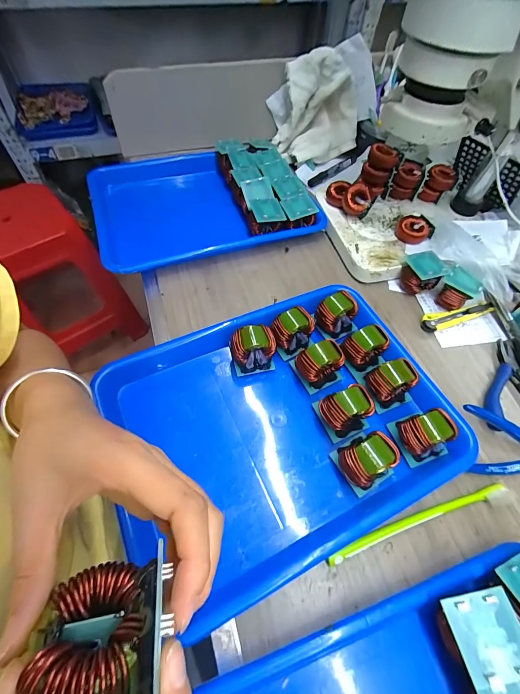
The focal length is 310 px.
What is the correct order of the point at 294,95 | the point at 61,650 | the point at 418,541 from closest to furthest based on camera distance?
the point at 61,650 → the point at 418,541 → the point at 294,95

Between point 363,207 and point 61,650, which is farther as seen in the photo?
point 363,207

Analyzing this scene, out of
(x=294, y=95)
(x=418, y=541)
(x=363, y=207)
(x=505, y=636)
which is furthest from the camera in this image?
(x=294, y=95)

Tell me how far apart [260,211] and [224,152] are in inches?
7.22

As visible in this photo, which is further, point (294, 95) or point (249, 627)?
point (294, 95)

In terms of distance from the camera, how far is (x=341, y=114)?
612mm

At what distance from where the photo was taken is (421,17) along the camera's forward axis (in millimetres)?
294

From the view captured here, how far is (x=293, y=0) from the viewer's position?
3.074 feet

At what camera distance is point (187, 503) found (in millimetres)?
132

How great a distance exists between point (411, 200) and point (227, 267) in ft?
1.081

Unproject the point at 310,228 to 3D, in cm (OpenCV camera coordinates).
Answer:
(7.6, -17.7, 47.1)

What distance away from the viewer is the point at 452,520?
0.969ft

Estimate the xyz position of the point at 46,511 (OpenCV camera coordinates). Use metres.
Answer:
(-0.094, 0.072, 0.139)

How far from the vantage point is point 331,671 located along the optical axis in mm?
234

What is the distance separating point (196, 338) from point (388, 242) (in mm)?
321

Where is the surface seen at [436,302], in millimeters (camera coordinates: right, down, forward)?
(246, -62, 440)

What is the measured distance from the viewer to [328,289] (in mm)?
406

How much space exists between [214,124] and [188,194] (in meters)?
0.297

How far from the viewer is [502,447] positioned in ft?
1.131

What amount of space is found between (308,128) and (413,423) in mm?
574

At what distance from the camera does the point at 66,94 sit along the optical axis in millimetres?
1223

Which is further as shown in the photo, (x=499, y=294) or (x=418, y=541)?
(x=499, y=294)

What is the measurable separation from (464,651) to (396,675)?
59mm
